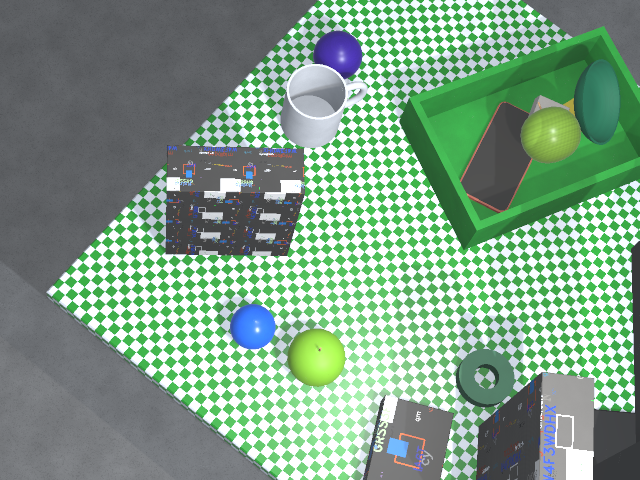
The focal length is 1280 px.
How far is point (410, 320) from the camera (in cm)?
164.4
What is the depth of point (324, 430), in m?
1.583
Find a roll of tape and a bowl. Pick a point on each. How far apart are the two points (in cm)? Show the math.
Roll of tape: pixel (495, 367), depth: about 161.7 cm
Bowl: pixel (597, 102), depth: about 171.6 cm
Offset across the image: about 37.8 cm
Depth offset = 171.6 - 161.7 = 9.9 cm
Total distance = sqrt(offset across the image^2 + depth offset^2) = sqrt(37.8^2 + 9.9^2) = 39.1 cm
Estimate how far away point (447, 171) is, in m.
1.639
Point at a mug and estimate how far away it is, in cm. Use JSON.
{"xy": [316, 100], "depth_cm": 173.1}
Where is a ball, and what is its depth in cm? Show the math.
Location: (252, 326)
Edges: (243, 346), (262, 306)
Apparent size = sqrt((262 - 243)^2 + (346 - 306)^2) = 44 px
Actual size: about 5.4 cm
Distance from the camera = focal length * actual size / apparent size = 1280 * 5.4 / 44 = 157.1 cm
